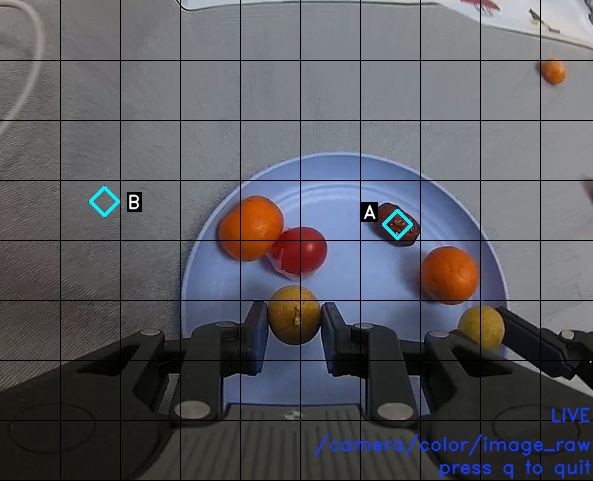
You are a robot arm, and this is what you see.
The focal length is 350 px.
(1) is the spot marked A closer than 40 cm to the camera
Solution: Yes
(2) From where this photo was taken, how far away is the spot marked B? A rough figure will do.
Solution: About 17 cm
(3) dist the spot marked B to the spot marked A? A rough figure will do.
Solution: About 18 cm
